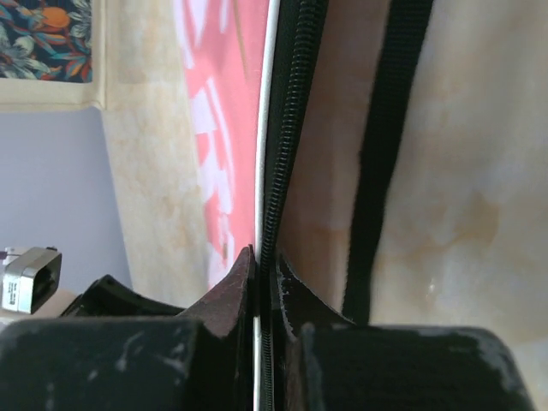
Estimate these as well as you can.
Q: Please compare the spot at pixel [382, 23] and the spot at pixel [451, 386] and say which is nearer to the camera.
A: Between the spot at pixel [382, 23] and the spot at pixel [451, 386], the one closer to the camera is the spot at pixel [451, 386].
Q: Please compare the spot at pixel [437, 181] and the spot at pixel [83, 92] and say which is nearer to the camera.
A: Comparing how far the spot at pixel [437, 181] and the spot at pixel [83, 92] are from the camera, the nearer is the spot at pixel [437, 181].
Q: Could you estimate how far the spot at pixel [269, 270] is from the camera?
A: Relative to the camera, the spot at pixel [269, 270] sits at a depth of 4.4 inches.
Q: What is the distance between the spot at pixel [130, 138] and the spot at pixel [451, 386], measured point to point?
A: The spot at pixel [130, 138] and the spot at pixel [451, 386] sit about 20.9 inches from each other.
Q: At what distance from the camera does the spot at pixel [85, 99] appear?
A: As far as I can tell, the spot at pixel [85, 99] is 22.3 inches from the camera.
